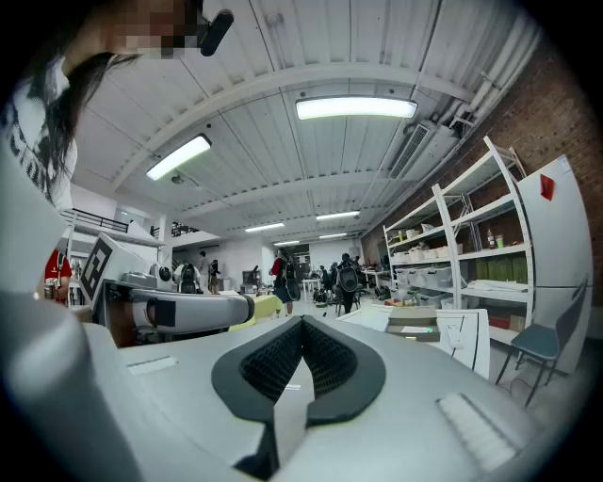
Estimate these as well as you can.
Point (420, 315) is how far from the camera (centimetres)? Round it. Around 54 centimetres.
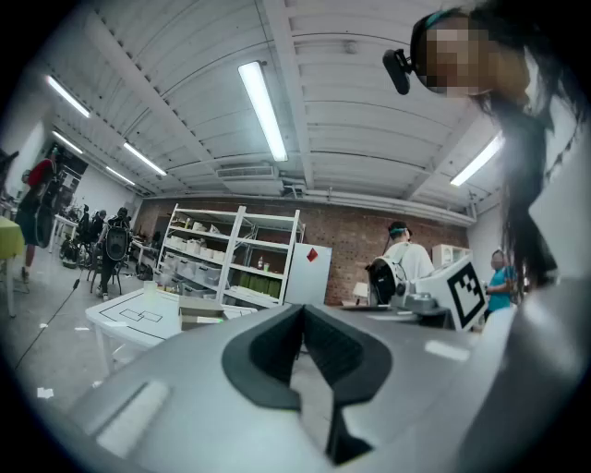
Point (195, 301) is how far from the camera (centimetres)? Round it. Around 66 centimetres.
